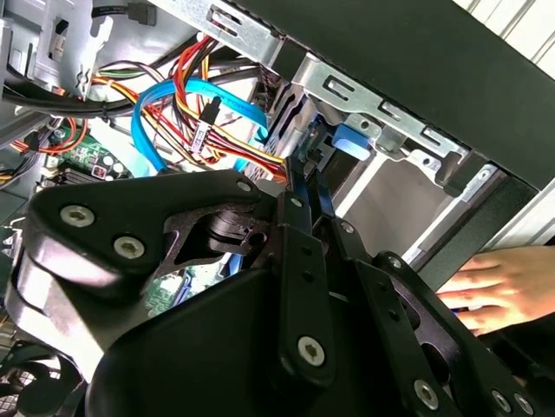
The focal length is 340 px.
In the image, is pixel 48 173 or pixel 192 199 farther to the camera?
pixel 48 173

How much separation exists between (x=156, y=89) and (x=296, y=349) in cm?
13.0

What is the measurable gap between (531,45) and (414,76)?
9.83 inches

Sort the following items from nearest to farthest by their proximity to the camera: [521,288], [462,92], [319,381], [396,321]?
[319,381]
[396,321]
[462,92]
[521,288]

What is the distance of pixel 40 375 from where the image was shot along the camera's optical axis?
0.331m

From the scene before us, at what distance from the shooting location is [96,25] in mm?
209

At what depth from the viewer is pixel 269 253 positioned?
3.89 inches

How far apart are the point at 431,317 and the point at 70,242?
96 mm

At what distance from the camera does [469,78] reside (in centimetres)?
12.6

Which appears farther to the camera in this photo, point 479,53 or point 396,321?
point 479,53

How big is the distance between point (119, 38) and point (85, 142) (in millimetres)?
90

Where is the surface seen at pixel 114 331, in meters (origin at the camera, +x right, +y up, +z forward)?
(-0.031, -0.024, 0.066)

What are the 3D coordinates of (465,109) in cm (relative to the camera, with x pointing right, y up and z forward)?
(7.3, 3.7, 13.2)

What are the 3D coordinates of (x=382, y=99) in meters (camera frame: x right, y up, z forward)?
(0.041, 0.041, 0.132)

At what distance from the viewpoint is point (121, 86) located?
0.221 meters

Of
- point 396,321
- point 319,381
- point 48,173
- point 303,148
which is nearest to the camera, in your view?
point 319,381

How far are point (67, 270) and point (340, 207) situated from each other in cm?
13.0

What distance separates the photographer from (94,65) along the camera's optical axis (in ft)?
0.726

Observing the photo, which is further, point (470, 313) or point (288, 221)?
point (470, 313)

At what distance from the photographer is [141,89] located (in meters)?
0.280

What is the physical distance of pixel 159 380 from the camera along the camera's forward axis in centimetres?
5.6

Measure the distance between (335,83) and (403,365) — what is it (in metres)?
0.098

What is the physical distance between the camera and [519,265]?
38.1cm
